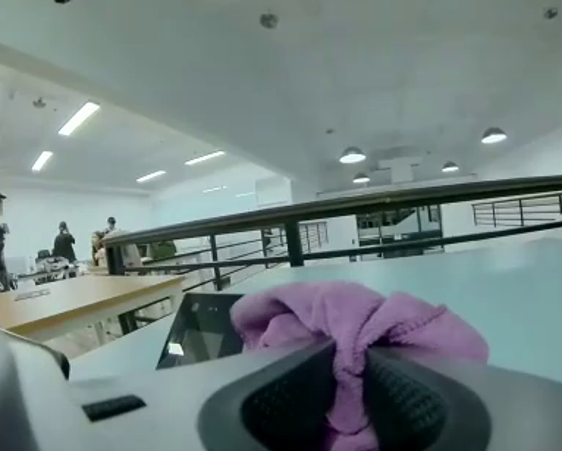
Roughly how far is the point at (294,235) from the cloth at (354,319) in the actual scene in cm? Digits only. 90.6
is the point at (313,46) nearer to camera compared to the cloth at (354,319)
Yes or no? no
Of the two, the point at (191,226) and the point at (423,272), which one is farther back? point at (191,226)
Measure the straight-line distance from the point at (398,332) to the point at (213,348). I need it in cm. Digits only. 14.3
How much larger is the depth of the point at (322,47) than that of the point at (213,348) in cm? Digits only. 252.1
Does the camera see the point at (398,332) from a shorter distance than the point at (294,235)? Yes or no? yes
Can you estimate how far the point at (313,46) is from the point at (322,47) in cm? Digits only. 12.9
